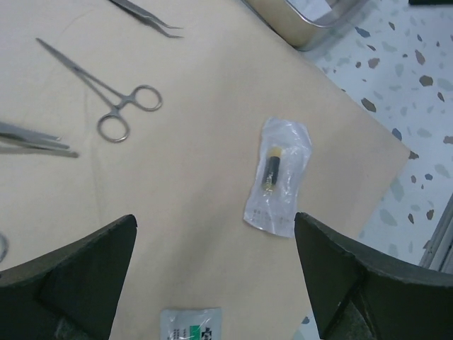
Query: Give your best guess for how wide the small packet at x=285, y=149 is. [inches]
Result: ~1.7 inches
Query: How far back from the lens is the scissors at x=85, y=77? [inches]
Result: ~9.8 inches
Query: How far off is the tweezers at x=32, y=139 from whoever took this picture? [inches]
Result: ~8.8 inches
